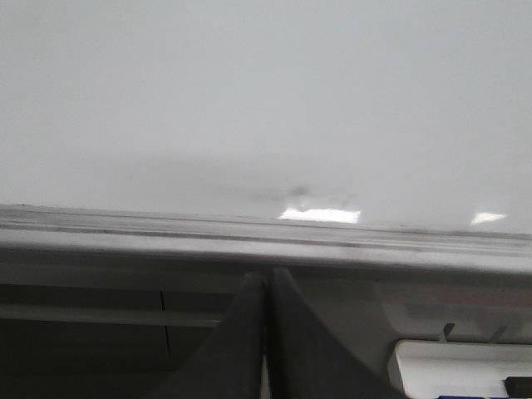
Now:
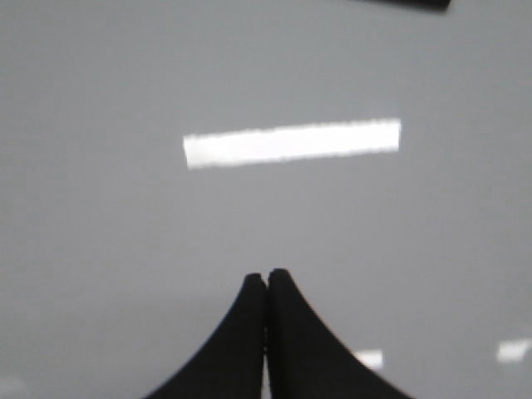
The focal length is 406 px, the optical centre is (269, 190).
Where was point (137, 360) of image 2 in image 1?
[80, 40]
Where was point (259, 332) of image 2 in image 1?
on the gripper
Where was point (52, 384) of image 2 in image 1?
out of view
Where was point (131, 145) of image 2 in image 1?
out of view
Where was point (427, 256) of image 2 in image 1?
out of view
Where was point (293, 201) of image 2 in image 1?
out of view
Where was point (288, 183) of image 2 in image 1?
out of view
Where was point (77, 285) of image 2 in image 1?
out of view
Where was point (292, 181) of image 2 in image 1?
out of view
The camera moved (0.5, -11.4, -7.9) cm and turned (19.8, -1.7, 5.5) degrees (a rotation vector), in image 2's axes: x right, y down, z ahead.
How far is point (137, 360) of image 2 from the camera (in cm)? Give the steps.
In image 1: (80, 40)
Lens distortion: small
Without the rotation = (80, 40) rotated by (-19.8, 1.7, -5.5) degrees = (98, 204)
Parallax in y = 204 - 360 = -156 px
Pixels from centre = 204 - 190 = 14 px
Depth = (focal length * move down - pixels from centre * move ahead) / parallax = (406 * (-11.4) - 14 * (-7.9)) / (-156) = (-4628.4 - (-110.6)) / (-156) = -4517.8 / (-156) = 29.0 cm
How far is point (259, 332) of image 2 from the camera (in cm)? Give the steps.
In image 1: it moves with the camera, so can't triangulate
Depth: about 8.4 cm
